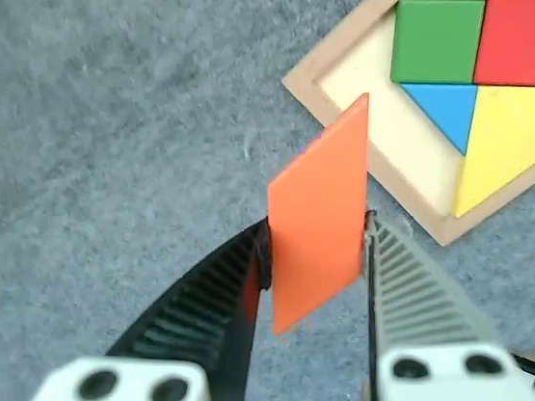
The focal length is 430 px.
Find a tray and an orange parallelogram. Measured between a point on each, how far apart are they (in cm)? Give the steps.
Tray: pixel (310, 92), depth ≈ 19.7 cm
Orange parallelogram: pixel (320, 212), depth ≈ 12.6 cm
Gap across the image ≈ 4.8 cm
Depth gap = 19.7 - 12.6 = 7.1 cm
Straight-line distance = √(gap across the image² + depth gap²) = √(4.8² + 7.1²) = 8.6 cm
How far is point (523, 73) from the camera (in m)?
0.19
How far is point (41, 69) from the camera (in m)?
0.20
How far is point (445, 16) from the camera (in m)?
0.18
